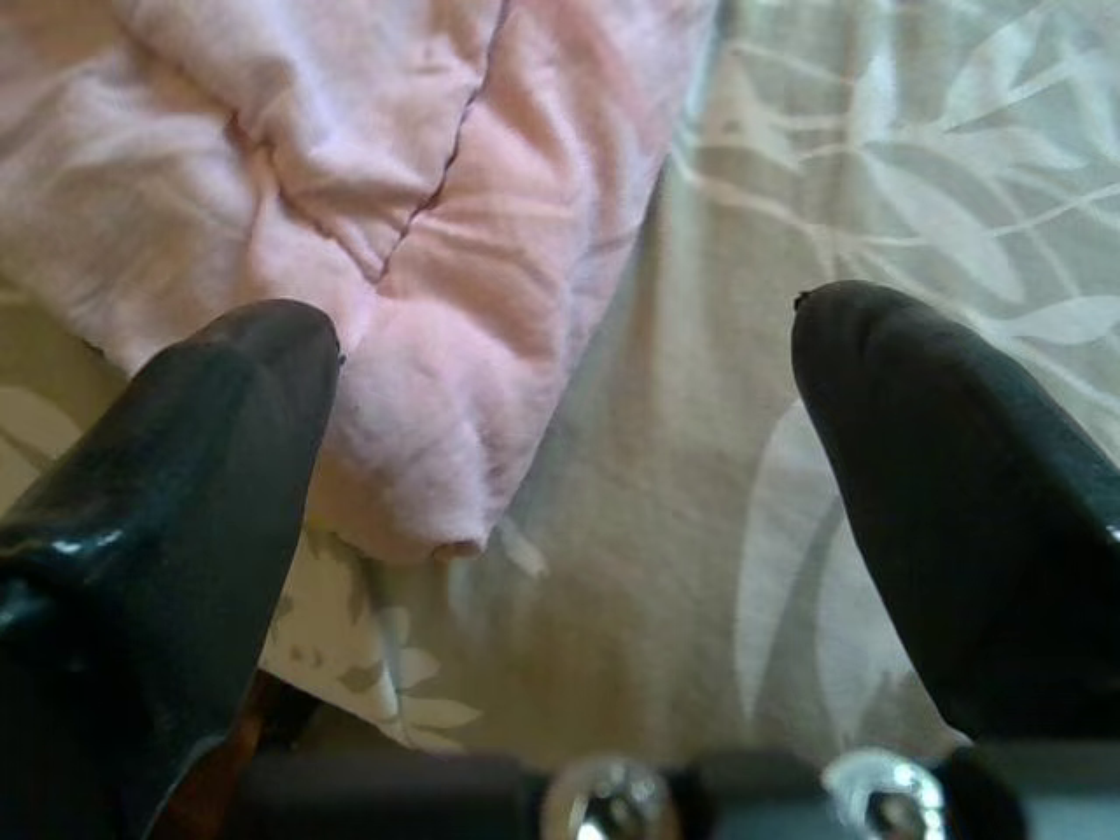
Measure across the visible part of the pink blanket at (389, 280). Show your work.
Real size ~ 9.9 cm
Edge pixels: (16, 280), (615, 280)
Size in the image = 615 - 16 = 599 px
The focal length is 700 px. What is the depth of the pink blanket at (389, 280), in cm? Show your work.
Depth = focal length * real size / size in the image = 700 * 9.9 / 599 = 11.6 cm
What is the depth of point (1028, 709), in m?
0.061
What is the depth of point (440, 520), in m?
0.111
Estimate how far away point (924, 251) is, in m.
0.146
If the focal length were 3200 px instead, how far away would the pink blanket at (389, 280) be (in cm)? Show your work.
Depth = focal length * real size / size in the image = 3200 * 9.9 / 599 = 52.9 cm
